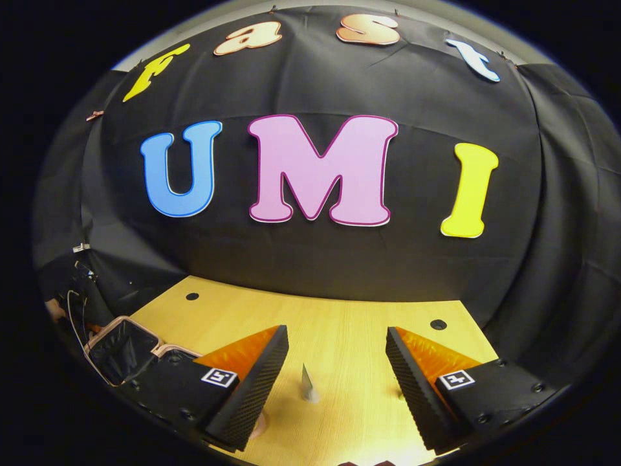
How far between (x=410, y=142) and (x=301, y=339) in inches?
25.37

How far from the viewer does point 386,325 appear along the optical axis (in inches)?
20.77

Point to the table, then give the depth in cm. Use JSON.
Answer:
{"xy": [340, 311], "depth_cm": 61.1}

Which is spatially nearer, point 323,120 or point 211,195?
point 323,120

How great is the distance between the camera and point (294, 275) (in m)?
0.631

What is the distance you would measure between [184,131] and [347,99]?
1.565 feet

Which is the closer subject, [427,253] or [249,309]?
[427,253]

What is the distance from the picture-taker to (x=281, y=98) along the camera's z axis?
42.1 centimetres

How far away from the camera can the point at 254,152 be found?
48.1cm

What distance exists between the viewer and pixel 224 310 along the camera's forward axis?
60.1 centimetres

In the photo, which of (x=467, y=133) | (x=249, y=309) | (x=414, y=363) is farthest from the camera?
(x=249, y=309)

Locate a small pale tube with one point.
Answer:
(307, 385)

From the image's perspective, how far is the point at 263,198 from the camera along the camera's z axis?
522 millimetres

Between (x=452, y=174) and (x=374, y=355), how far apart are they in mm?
568

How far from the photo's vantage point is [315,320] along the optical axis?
1.881ft

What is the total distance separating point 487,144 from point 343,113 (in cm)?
41.5

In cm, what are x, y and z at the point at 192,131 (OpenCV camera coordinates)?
(-36.0, -33.9, 46.6)

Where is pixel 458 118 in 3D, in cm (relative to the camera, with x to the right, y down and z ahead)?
(38.1, -35.9, 36.1)

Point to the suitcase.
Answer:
[121, 349]

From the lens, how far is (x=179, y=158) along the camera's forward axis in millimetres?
502
